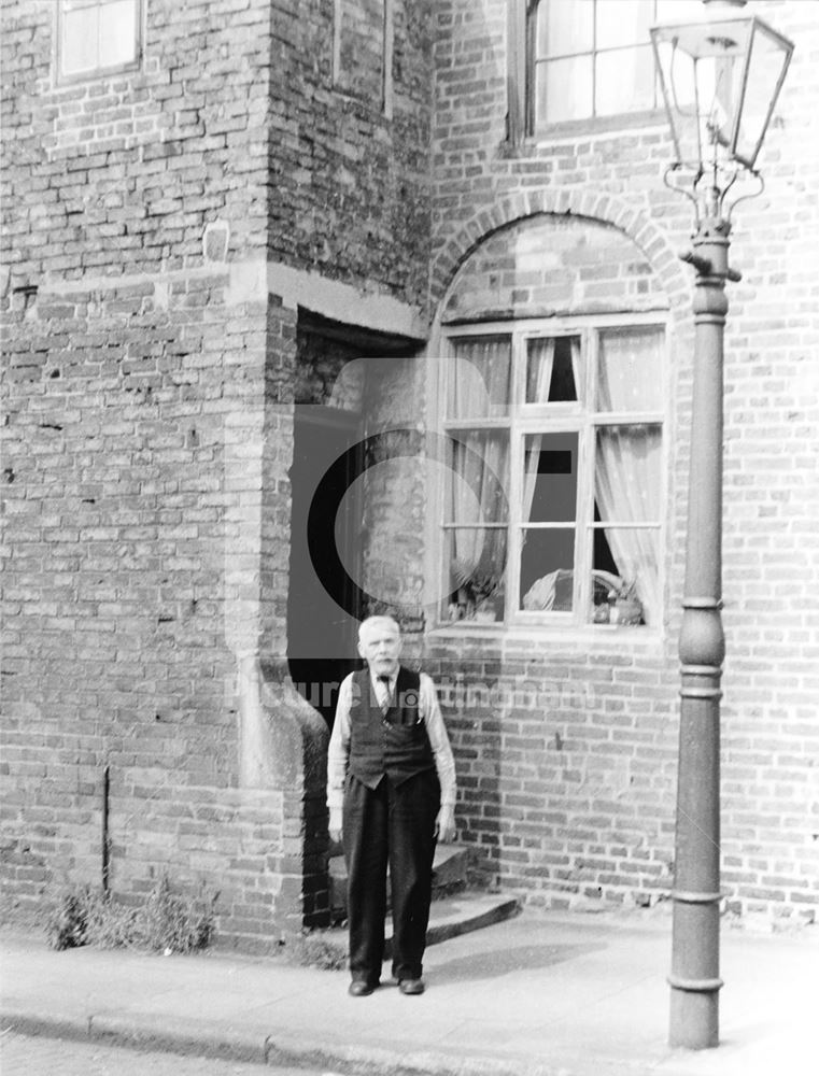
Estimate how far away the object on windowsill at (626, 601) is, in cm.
1010.2
